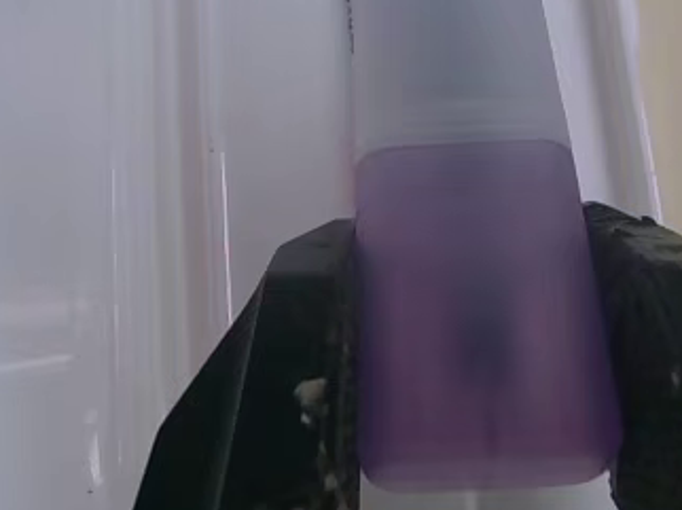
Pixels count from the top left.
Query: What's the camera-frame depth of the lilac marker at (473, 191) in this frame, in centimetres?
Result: Roughly 9.2 cm.
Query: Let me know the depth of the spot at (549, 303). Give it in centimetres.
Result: Approximately 8.6 cm.
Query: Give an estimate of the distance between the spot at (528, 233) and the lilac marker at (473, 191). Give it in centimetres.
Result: I get 0.8 cm.
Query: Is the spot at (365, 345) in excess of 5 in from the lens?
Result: no
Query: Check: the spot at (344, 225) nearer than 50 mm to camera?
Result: no
